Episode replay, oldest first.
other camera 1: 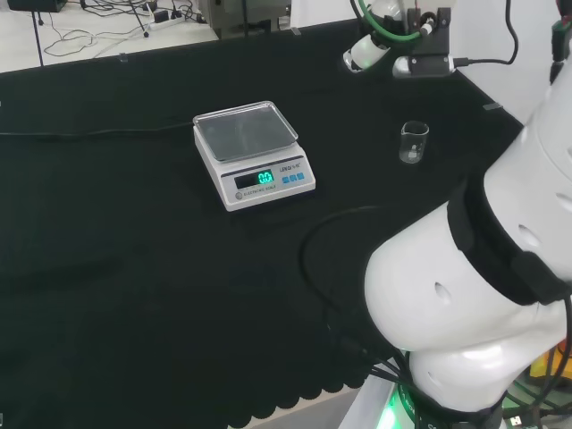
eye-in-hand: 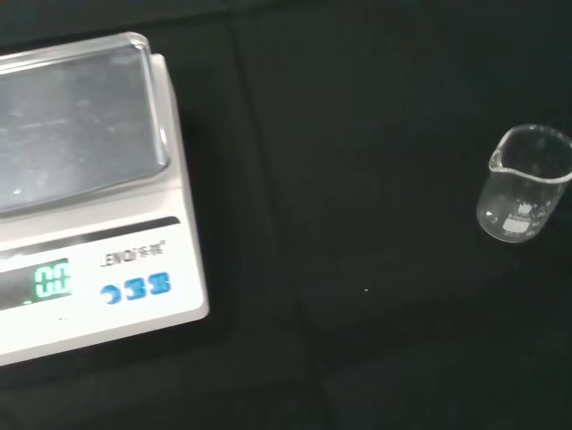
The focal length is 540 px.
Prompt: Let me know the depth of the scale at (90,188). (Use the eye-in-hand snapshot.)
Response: The scale at (90,188) has a depth from the camera of 37.1 centimeters.

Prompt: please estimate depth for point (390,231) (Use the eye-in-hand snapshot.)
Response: The z-distance from the camera to point (390,231) is 42.6 centimeters.

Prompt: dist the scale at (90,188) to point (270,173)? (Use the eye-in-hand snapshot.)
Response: Taking depth into account, the scale at (90,188) and point (270,173) are 15.0 centimeters apart.

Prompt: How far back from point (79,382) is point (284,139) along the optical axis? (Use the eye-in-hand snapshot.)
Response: The depth gap between point (79,382) and the farther point (284,139) is 12.5 centimeters.

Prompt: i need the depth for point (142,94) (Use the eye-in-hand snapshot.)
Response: Seen from the camera, point (142,94) lies at a depth of 41.7 centimeters.

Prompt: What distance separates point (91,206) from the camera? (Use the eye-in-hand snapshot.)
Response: The picture puts point (91,206) at a depth of 37.4 centimeters.

